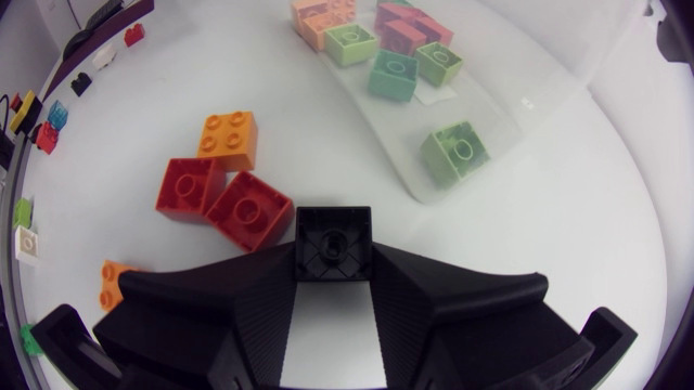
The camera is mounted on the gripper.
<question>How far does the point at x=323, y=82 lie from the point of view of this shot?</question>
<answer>7.1in</answer>
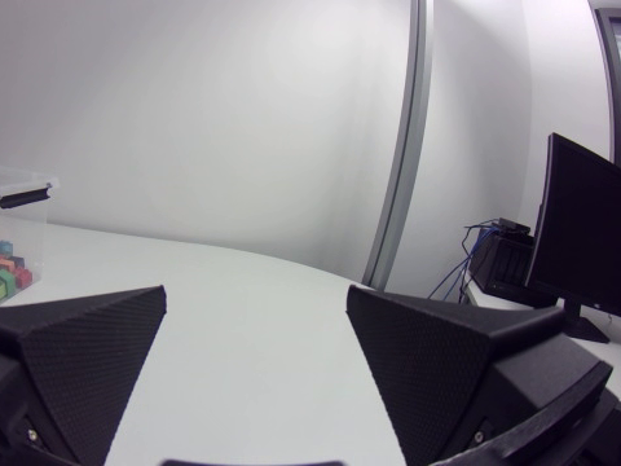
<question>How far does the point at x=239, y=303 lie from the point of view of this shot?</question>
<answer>19.7in</answer>
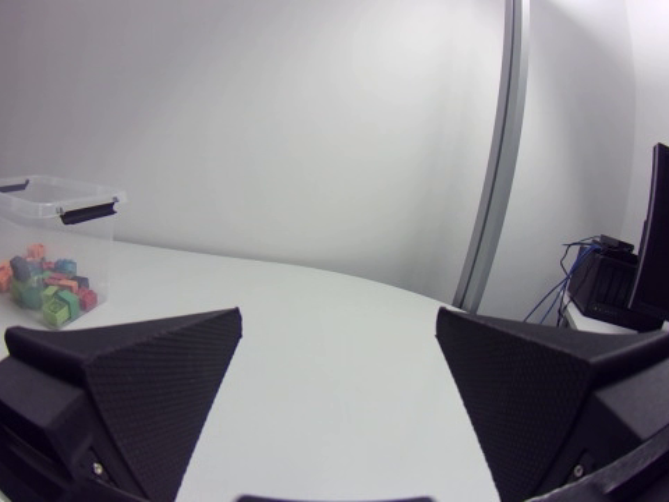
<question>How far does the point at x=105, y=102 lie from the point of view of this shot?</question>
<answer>23.4in</answer>
